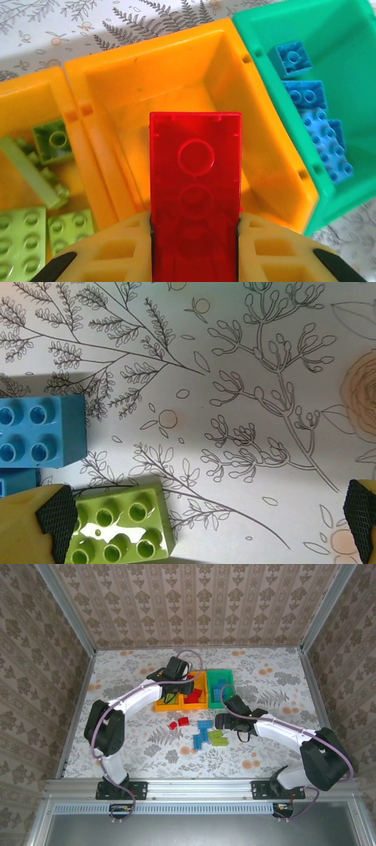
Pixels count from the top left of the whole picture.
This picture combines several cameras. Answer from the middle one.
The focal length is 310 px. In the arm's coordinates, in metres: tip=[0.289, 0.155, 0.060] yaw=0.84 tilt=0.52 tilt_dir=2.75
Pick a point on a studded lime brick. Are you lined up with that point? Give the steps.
Studded lime brick: at (118, 529)
Where the gripper would land: (229, 463)
Offset right in the picture ≈ -0.049 m
Offset up in the picture ≈ -0.029 m
Picture right, in the arm's axes = (cos(yaw), sin(yaw)) = (cos(0.84), sin(0.84)) = (0.667, 0.745)
Picture up, in the arm's axes = (-sin(yaw), cos(yaw)) = (-0.745, 0.667)
Move = offset right × picture right + offset up × picture up = -0.049 × (0.667, 0.745) + (-0.029) × (-0.745, 0.667) = (-0.011, -0.056) m
Target = tip + move = (0.289, 0.155) + (-0.011, -0.056) = (0.278, 0.099) m
Distance to move = √((-0.011)² + (-0.056)²) = 0.057 m
Lined up (within 0.02 m)? 0.057 ≥ 0.02, so no
